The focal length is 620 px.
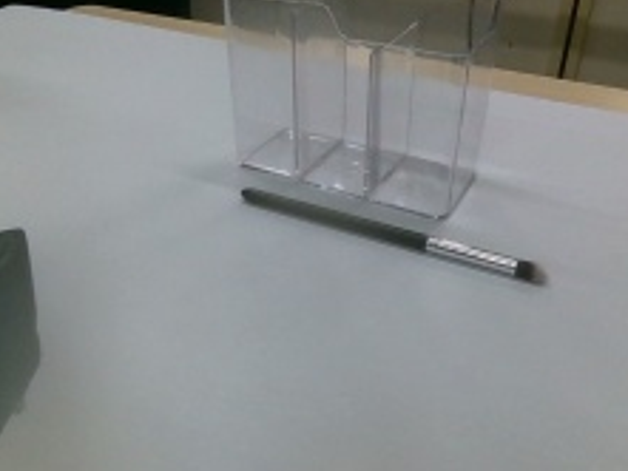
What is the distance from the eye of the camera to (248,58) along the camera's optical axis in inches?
12.55

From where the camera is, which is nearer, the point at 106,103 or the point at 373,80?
the point at 373,80

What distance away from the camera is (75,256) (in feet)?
0.944

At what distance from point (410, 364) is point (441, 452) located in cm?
3.8

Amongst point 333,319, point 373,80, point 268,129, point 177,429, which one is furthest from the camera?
point 268,129

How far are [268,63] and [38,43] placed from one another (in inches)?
13.73

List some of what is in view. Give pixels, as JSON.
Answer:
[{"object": "clear plastic organizer", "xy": [359, 83]}]

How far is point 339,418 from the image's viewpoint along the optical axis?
0.213 meters

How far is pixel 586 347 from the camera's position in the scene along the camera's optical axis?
241 millimetres

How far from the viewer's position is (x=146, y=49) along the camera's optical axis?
53.6 cm

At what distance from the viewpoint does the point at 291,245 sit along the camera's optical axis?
29.5cm

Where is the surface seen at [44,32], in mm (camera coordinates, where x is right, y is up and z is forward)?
(-265, 200, 582)

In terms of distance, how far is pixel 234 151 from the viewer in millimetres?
377

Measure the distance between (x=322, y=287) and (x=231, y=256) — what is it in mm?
47

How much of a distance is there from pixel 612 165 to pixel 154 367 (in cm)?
27.5

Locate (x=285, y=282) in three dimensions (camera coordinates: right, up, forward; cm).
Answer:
(-1.3, -2.0, 27.3)

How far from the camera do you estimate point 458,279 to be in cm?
27.4

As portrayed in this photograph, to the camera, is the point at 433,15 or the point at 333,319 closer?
the point at 333,319
